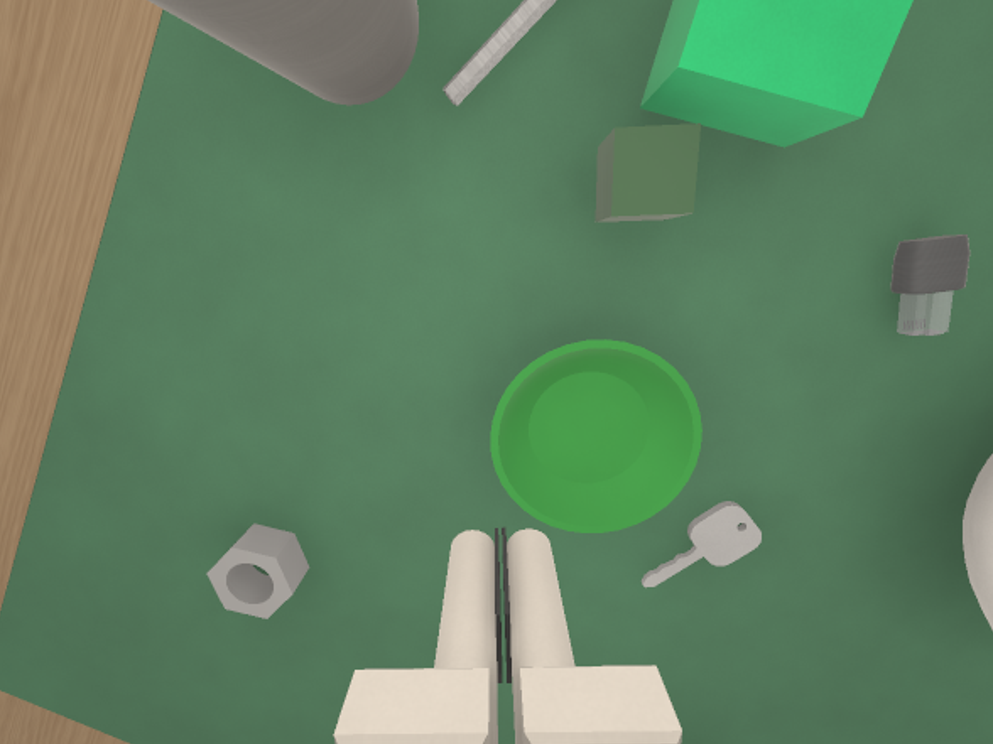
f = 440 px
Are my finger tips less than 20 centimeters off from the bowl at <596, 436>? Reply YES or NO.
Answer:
YES
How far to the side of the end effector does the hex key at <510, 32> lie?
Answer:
0.3 centimeters right
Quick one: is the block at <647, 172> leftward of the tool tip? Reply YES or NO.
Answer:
NO
